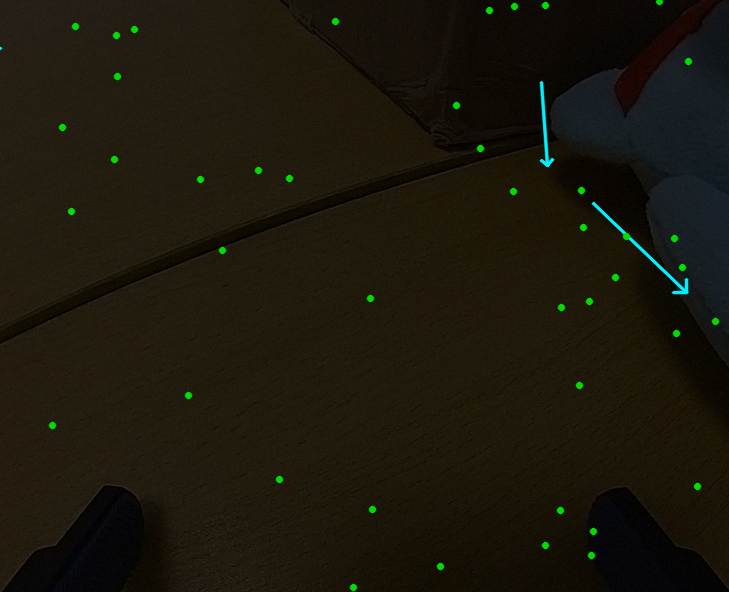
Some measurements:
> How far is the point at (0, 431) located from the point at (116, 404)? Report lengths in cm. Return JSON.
{"value_cm": 4.4}
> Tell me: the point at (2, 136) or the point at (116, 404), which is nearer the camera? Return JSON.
{"value": "point at (116, 404)"}
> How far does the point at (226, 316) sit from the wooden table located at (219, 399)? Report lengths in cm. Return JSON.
{"value_cm": 2.9}
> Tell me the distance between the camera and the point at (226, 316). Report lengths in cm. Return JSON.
{"value_cm": 16.6}
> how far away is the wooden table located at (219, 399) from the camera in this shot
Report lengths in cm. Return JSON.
{"value_cm": 14.9}
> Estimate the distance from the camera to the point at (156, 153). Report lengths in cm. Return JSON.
{"value_cm": 21.5}
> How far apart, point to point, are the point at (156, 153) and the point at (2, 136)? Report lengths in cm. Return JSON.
{"value_cm": 12.3}
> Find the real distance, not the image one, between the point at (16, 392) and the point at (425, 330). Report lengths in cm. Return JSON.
{"value_cm": 13.6}
